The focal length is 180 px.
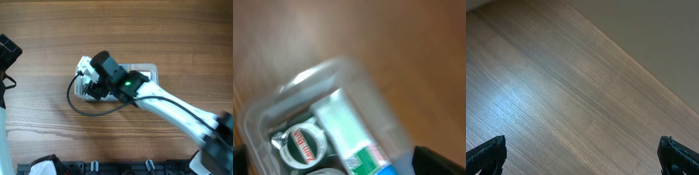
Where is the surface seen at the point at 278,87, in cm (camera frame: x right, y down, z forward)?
(-10.9, -0.1, 26.4)

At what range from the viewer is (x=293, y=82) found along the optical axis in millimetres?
271

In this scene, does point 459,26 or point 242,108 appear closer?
point 242,108

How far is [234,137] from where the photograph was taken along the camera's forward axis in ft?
0.756

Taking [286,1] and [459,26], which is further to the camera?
[459,26]

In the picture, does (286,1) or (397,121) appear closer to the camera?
(397,121)

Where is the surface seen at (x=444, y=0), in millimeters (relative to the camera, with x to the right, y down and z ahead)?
(205, -188, 396)

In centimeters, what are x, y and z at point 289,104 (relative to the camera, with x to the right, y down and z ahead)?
(-9.0, 2.6, 26.0)

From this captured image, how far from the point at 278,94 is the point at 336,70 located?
99 mm

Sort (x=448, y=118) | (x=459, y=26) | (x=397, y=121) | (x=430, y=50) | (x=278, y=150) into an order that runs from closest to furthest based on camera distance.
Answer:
(x=278, y=150) → (x=397, y=121) → (x=448, y=118) → (x=430, y=50) → (x=459, y=26)

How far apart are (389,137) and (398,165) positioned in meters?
0.042

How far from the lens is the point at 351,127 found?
24.0 cm

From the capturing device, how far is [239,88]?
251 millimetres

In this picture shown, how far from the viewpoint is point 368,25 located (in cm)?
33.5

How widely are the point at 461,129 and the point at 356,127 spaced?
0.193 metres

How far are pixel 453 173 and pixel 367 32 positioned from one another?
0.976 feet

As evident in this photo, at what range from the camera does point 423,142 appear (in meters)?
0.289

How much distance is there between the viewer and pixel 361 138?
236mm

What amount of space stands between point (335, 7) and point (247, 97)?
22.3 cm

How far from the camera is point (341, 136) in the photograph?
233 millimetres

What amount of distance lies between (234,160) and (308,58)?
0.767 feet

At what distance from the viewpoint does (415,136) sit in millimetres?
290

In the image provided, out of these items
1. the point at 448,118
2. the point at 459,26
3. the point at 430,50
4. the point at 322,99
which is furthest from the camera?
the point at 459,26
